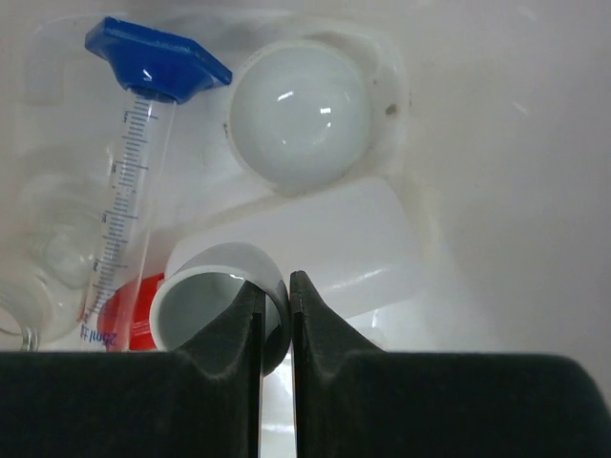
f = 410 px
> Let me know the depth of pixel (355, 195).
21.3 cm.
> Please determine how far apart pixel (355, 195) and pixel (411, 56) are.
7.2 cm.
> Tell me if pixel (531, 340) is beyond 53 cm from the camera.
No.
